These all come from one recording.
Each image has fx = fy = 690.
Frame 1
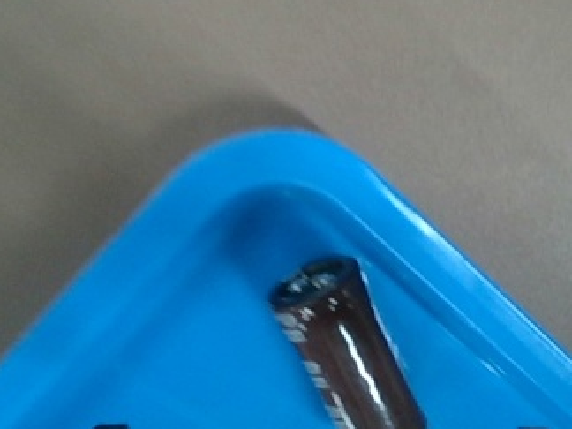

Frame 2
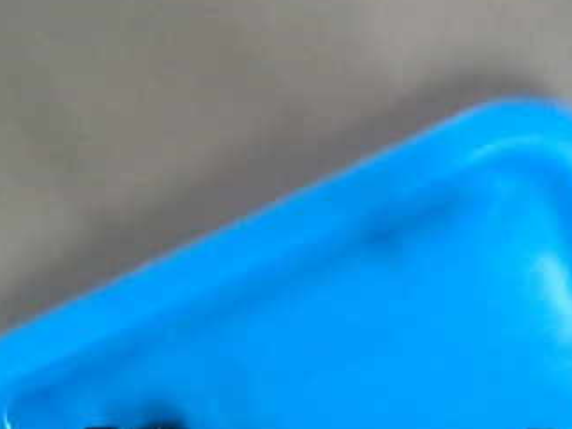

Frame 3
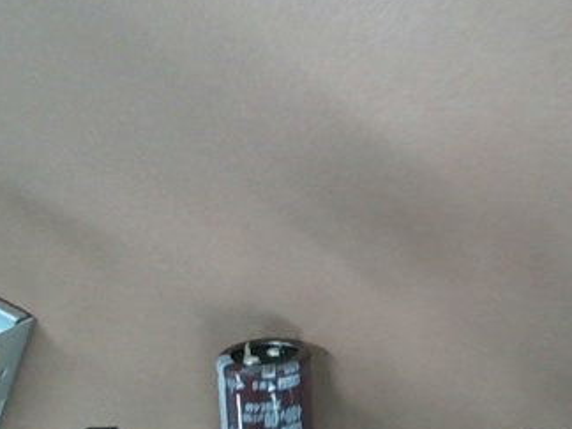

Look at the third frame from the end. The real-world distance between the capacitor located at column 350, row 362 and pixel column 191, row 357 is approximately 2.2 inches.
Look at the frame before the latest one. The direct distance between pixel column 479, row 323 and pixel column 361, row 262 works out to 1.8 inches.
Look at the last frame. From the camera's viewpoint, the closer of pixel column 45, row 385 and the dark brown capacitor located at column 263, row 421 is the dark brown capacitor located at column 263, row 421.
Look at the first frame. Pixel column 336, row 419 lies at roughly 8.3 inches from the camera.
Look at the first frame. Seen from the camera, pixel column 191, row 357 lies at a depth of 9.0 inches.
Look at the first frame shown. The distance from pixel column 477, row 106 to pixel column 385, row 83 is 1.2 inches.
